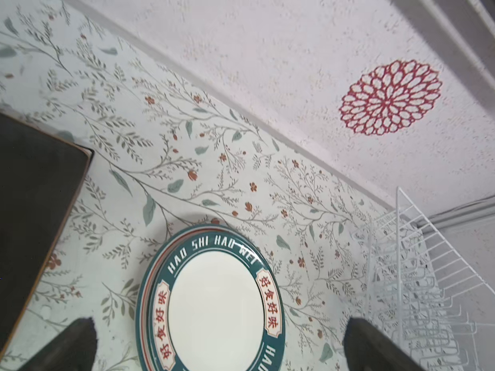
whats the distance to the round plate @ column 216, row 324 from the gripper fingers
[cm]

26.3 cm.

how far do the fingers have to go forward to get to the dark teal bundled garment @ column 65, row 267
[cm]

No dark teal bundled garment in view, so I can't say.

